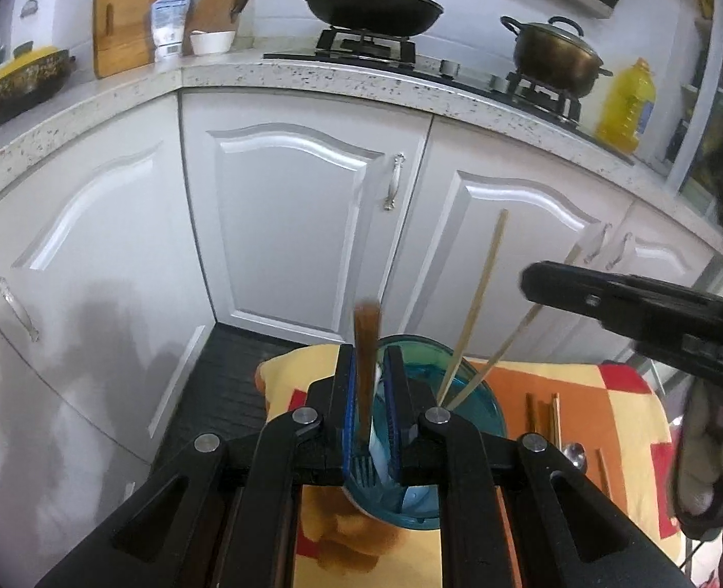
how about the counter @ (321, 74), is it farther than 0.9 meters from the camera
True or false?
False.
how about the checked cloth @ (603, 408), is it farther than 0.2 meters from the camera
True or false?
True.
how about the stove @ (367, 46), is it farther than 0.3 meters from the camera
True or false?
True.
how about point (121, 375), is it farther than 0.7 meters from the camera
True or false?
False.
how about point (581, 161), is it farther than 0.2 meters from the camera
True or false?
True.
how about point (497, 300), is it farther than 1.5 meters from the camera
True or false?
False.
